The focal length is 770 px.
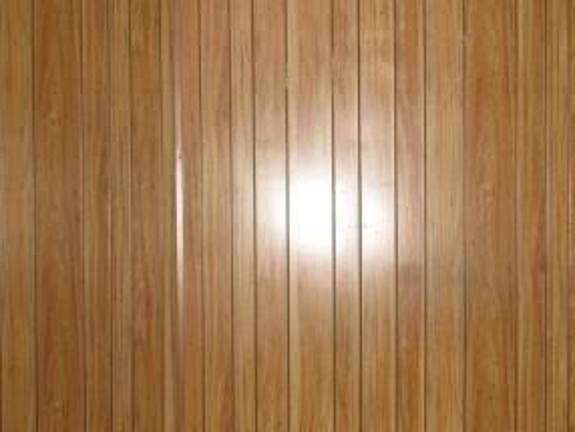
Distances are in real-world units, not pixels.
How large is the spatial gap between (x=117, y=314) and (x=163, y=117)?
0.97 meters

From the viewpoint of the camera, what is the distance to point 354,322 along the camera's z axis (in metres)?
3.32

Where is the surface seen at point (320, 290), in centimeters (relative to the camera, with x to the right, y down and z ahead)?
(15, 33, 333)

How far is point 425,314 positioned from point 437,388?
0.33 meters

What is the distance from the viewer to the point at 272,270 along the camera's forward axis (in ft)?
11.0

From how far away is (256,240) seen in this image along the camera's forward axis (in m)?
3.35

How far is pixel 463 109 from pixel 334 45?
620 mm

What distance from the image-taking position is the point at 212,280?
336 centimetres

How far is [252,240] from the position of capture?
132 inches

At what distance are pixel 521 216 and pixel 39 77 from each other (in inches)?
92.0

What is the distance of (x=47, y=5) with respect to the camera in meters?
3.78

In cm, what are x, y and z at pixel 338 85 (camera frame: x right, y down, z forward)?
(23, -56, 333)

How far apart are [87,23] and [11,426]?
6.42ft

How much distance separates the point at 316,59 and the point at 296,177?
0.52m

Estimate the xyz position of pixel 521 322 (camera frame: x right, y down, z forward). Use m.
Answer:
(1.03, 0.47, 3.28)

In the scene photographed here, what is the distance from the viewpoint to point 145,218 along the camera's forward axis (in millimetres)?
3744

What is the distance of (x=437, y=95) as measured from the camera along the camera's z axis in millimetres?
3306

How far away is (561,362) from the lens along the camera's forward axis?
10.7 feet
